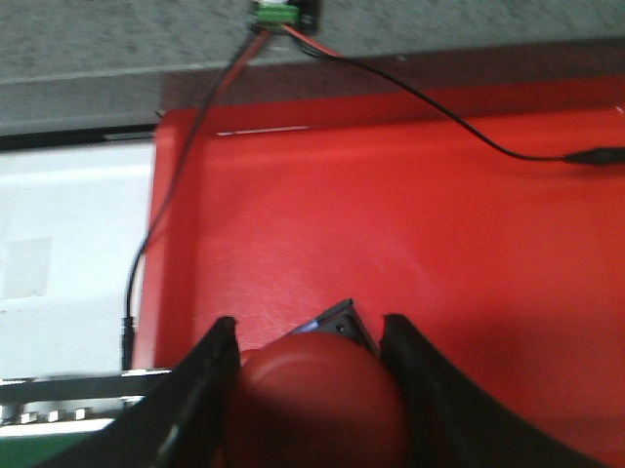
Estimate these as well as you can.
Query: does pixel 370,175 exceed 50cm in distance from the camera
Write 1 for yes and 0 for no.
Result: 0
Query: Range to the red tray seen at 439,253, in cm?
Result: 30.3cm
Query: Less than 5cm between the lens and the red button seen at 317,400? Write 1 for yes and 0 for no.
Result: 0
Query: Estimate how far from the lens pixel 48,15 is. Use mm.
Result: 272mm
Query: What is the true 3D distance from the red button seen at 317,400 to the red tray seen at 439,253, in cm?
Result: 23.0cm
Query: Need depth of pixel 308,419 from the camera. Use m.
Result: 0.088m
